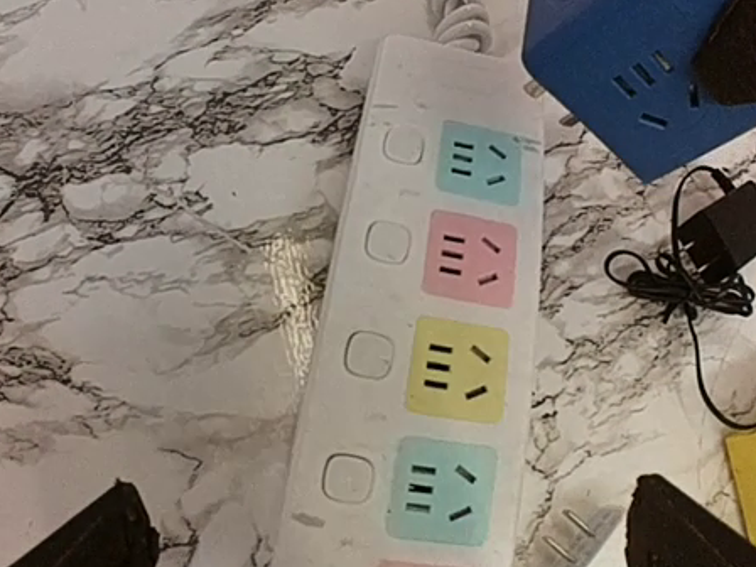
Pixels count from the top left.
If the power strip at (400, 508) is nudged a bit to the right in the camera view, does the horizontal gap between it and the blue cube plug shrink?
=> yes
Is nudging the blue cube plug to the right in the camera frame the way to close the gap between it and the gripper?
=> no
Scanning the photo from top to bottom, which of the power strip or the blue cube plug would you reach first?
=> the blue cube plug
